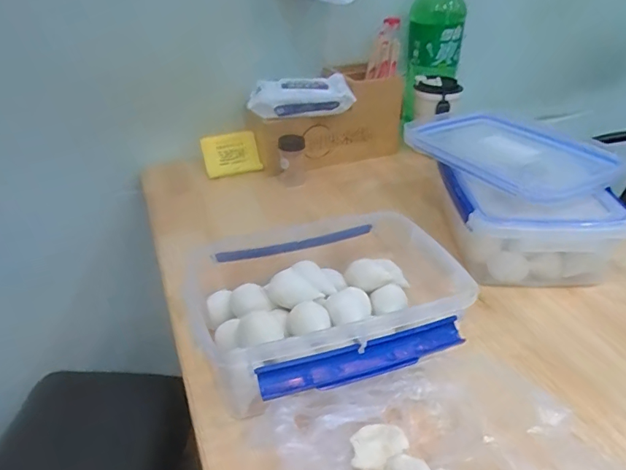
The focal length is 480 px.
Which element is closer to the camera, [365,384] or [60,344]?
[365,384]

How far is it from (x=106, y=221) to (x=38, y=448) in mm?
366

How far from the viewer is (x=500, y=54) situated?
119.0 cm

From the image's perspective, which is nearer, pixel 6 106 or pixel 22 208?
pixel 6 106

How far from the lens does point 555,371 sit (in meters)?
0.453

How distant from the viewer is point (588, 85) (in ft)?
4.114

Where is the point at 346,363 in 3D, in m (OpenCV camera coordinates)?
(0.028, 0.106, 0.394)

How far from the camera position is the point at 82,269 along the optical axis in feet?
2.948

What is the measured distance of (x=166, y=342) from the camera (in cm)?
113.4

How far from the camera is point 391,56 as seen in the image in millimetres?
812

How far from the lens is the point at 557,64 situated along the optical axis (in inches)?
48.47

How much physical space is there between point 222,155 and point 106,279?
359 millimetres

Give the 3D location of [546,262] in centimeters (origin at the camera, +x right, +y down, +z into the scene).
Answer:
(27.1, 3.2, 55.1)

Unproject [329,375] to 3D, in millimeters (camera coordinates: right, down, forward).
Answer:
(13, 115, 389)

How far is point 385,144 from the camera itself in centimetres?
88.7

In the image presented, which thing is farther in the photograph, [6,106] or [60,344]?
[60,344]

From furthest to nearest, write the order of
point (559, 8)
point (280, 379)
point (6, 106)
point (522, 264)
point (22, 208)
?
point (559, 8) → point (22, 208) → point (522, 264) → point (6, 106) → point (280, 379)

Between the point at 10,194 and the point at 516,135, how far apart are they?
67.8cm

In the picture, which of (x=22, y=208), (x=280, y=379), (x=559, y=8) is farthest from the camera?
(x=559, y=8)

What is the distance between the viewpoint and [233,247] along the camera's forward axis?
516 millimetres

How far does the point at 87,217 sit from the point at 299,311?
48.3 centimetres

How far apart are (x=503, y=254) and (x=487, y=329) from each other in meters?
0.111

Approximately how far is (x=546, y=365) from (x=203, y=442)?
0.326 m
